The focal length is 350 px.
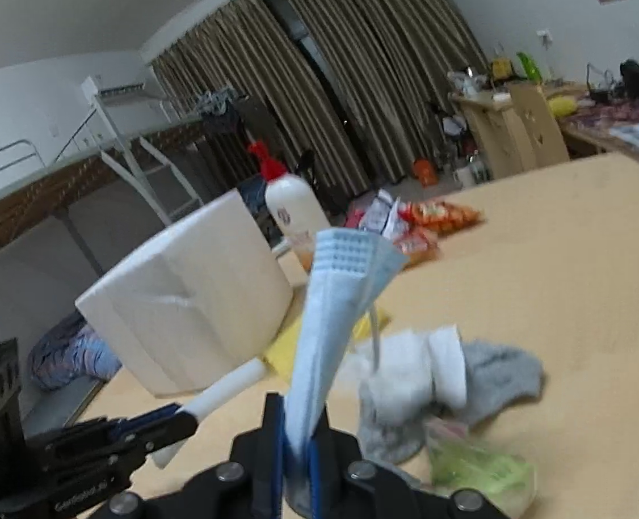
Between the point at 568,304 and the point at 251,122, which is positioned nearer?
the point at 568,304

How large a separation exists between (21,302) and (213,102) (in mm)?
2277

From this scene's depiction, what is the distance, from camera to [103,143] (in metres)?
1.694

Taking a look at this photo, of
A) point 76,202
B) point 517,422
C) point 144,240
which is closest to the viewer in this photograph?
point 517,422

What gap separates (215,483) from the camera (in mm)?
63

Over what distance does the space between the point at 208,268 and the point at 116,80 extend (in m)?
4.041

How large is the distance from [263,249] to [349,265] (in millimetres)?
338

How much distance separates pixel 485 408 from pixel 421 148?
360.1cm

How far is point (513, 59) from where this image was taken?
6.651 ft

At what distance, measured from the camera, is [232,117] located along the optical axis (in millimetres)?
2818

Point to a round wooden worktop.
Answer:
(605, 291)

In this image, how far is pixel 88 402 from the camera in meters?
1.202

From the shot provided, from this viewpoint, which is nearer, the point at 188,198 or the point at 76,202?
the point at 76,202

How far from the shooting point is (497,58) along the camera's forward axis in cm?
234.5

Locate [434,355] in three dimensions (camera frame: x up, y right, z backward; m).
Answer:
(-0.058, 0.073, -0.204)

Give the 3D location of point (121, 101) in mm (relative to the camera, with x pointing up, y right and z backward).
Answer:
(1816, -2070, -3073)

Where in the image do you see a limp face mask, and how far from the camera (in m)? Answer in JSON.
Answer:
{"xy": [339, 313], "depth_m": 0.094}

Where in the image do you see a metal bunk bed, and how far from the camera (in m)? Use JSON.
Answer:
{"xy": [9, 223], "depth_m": 1.477}

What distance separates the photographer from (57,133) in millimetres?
2293

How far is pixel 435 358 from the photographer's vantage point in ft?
0.660

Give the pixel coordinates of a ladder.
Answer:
(157, 177)
